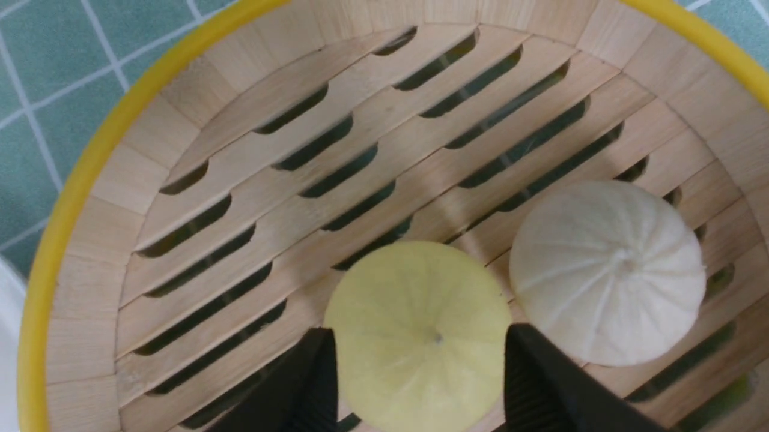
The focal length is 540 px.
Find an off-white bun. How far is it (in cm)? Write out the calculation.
Location: (607, 273)
Edge pixels: (537, 206), (682, 337)
Span in the image = sqrt((682 - 537)^2 + (337 - 206)^2) = 195 px
Real span ≈ 5.1 cm
Depth = focal length * real span / span in the image = 540 * 5.1 / 195 = 14.1 cm
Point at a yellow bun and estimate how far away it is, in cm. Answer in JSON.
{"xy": [417, 336], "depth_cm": 13.9}
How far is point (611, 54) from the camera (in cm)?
17.4
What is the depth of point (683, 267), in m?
0.140
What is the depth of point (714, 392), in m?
0.167
